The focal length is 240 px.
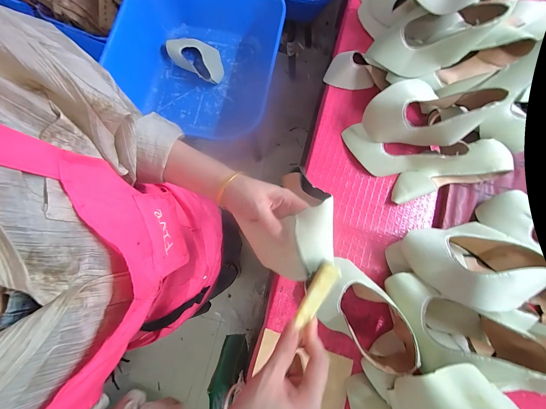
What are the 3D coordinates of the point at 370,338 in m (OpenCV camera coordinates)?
(0.210, 0.287, 0.509)

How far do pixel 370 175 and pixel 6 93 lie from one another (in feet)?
1.976

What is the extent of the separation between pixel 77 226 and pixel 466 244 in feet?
2.194

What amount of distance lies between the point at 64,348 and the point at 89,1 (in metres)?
1.884

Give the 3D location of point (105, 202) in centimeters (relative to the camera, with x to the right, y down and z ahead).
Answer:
(-15.9, -0.2, 22.6)

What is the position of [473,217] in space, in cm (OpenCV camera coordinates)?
(47.0, 3.1, 56.0)

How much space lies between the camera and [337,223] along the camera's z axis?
1.845ft

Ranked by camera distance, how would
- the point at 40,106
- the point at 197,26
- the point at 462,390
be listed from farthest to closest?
the point at 197,26 > the point at 462,390 > the point at 40,106

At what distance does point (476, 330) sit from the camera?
17.35 inches

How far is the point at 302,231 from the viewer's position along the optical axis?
0.250m

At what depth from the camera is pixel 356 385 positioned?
485mm

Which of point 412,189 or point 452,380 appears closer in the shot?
point 452,380

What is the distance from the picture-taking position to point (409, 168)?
57.8 cm

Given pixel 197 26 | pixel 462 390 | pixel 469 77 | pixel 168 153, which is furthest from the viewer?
pixel 197 26

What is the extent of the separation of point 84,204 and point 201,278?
329 mm

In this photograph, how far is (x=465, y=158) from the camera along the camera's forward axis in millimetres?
547

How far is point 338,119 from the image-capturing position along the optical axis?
2.017 ft

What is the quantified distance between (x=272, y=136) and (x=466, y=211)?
3.610 ft

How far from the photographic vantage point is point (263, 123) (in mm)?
1484

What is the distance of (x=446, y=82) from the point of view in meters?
0.532

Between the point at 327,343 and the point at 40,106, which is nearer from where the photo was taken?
the point at 40,106

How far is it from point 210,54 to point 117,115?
0.854m

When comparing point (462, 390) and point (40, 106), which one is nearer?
point (40, 106)
